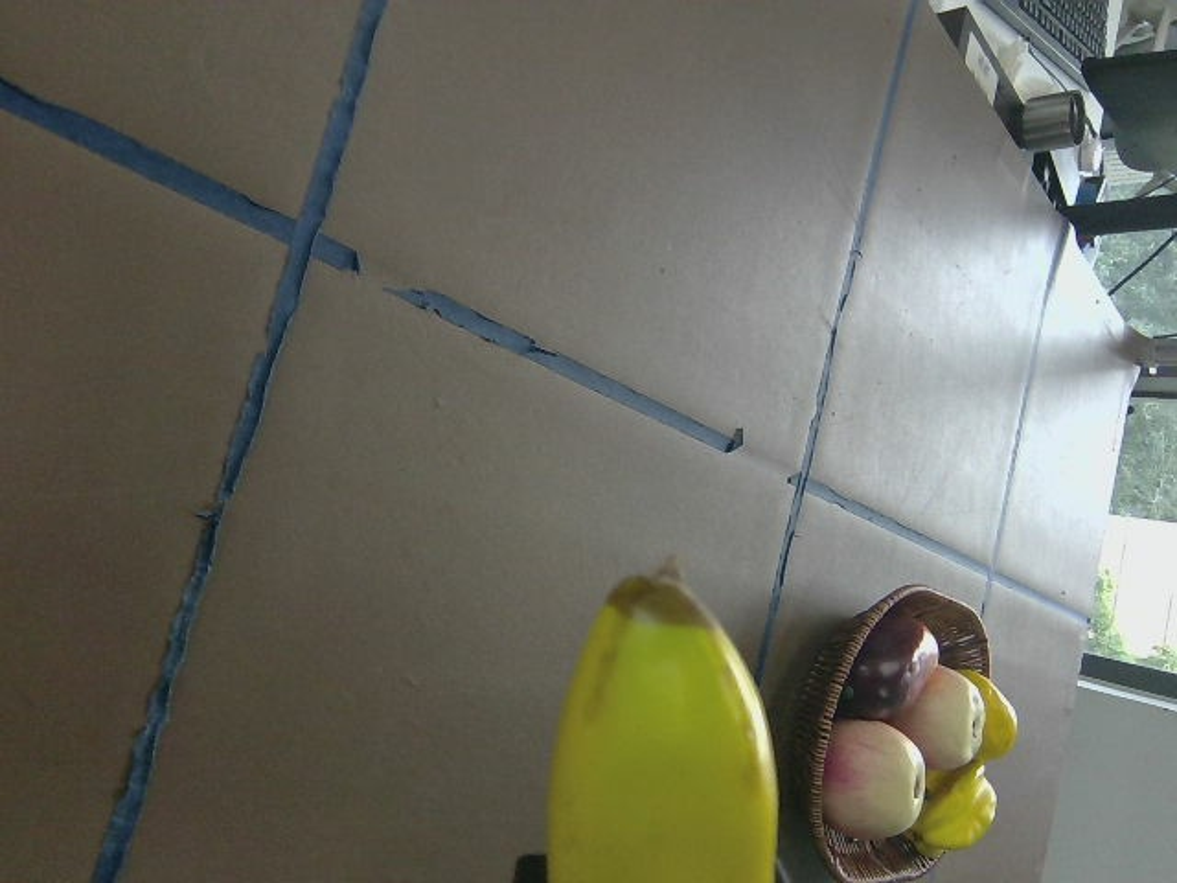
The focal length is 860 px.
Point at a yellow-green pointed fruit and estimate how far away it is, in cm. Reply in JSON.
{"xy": [664, 773], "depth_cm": 12.8}
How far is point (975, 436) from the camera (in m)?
0.821
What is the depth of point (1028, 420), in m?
0.924
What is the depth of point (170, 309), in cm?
30.0
